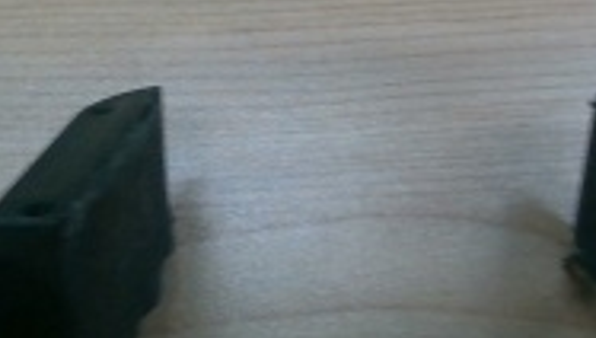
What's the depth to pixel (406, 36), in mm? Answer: Approximately 127 millimeters.
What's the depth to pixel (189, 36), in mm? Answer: Approximately 128 millimeters.
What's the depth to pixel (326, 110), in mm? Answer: Approximately 121 millimeters.
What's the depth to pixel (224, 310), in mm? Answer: Approximately 108 millimeters.
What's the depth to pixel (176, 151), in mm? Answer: Approximately 119 millimeters.
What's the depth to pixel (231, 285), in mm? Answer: Approximately 110 millimeters.
